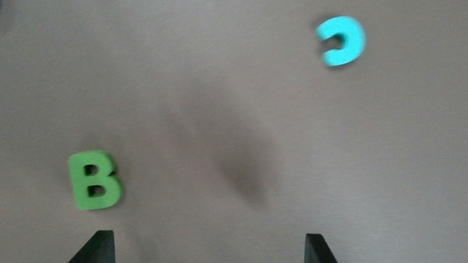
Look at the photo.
How far ahead, along the approach direction, is the green b-shaped letter from the gripper fingers? Reply in plain English.
Around 0.016 metres forward.

left/right + up/down from the tool axis to the green b-shaped letter
Reply in plain English.
Approximately 0.063 metres left and 0.027 metres up.

